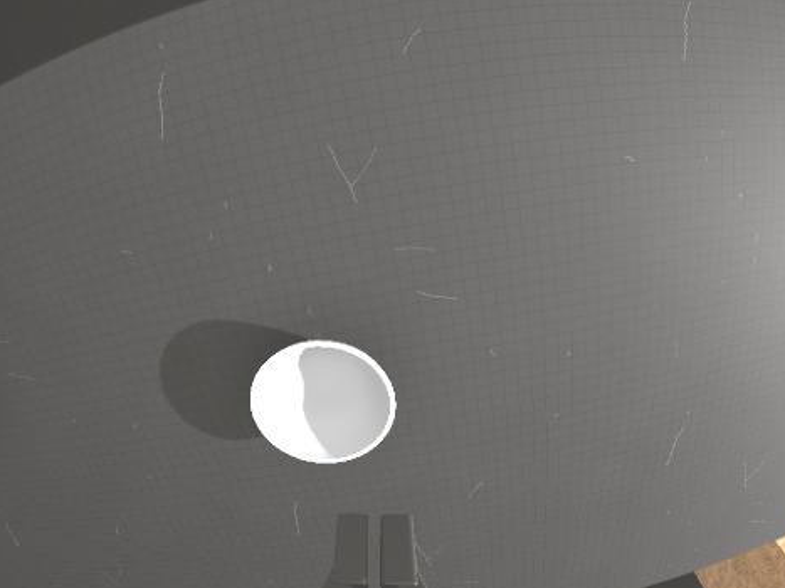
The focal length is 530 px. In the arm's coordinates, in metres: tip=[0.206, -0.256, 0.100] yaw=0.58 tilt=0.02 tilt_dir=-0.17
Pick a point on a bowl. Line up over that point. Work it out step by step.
Bowl: pixel (323, 402)
Spot straight below the gripper: (370, 307)
Error right in the picture ≈ -0.028 m
Error up in the picture ≈ -0.063 m
Picture right, in the arm's axes = (cos(yaw), sin(yaw)) = (cos(0.58), sin(0.58)) = (0.836, 0.548)
Picture up, in the arm's axes = (-sin(yaw), cos(yaw)) = (-0.548, 0.836)
Move = error right × picture right + error up × picture up = -0.028 × (0.836, 0.548) + (-0.063) × (-0.548, 0.836) = (0.011, -0.068) m
Goal = tip + move = (0.206, -0.256) + (0.011, -0.068) = (0.217, -0.324) m
Distance to move = √(0.011² + (-0.068)²) = 0.069 m
Lined up to begin with (within 0.02 m)? 0.069 ≥ 0.02, so no
